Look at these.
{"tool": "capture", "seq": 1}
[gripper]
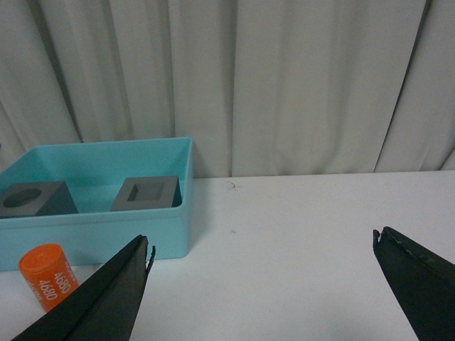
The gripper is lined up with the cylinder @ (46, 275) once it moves 215 millimeters to the left and 190 millimeters down.
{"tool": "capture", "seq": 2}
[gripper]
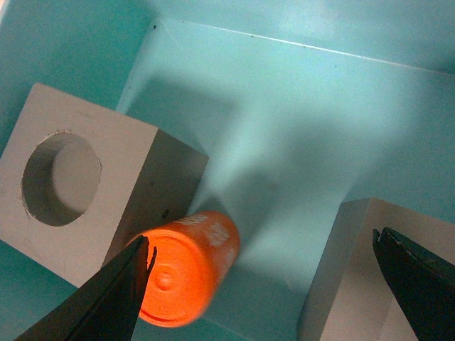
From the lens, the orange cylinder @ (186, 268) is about 128 millimeters away.
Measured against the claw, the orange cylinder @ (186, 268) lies left.
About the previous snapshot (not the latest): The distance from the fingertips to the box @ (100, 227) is 334 millimeters.
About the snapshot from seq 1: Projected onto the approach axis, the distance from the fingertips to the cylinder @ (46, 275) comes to 141 millimeters.
